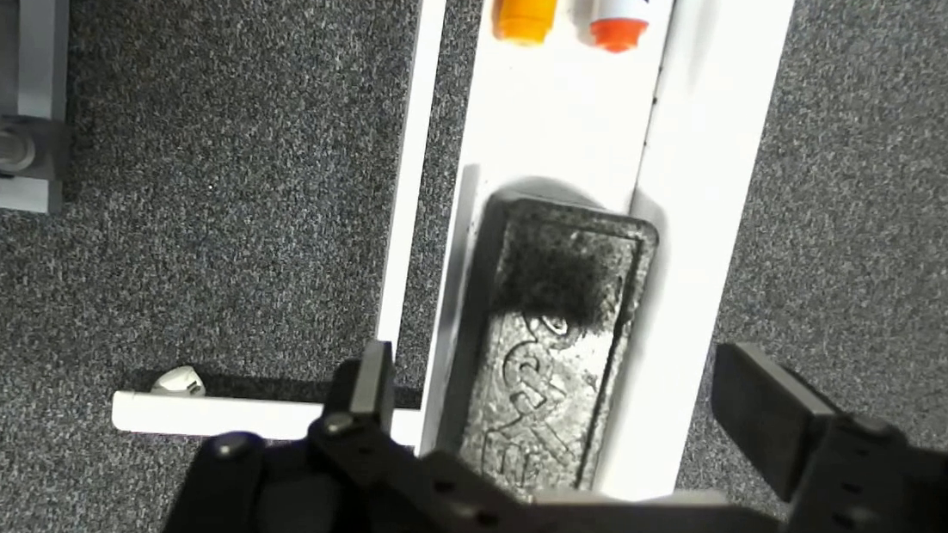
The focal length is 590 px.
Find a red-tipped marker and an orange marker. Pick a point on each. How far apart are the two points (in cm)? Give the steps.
Red-tipped marker: pixel (621, 15), depth ≈ 17.8 cm
Orange marker: pixel (527, 12), depth ≈ 17.7 cm
Offset in the image plane ≈ 2.9 cm
Depth offset = 17.8 - 17.7 = 0.1 cm
Distance = sqrt(offset in the image plane^2 + depth offset^2) = sqrt(2.9^2 + 0.1^2) = 2.9 cm
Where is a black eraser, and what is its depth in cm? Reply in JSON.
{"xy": [553, 346], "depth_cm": 18.5}
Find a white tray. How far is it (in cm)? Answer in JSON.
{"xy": [563, 127], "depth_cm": 19.6}
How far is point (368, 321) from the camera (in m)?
1.003
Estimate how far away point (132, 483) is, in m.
0.983
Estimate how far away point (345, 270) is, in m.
0.976
